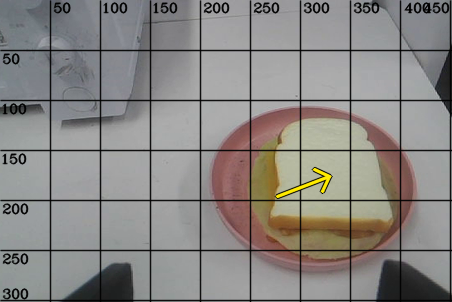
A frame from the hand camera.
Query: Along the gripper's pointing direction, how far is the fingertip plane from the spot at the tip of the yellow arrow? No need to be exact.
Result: Approx. 11 inches.
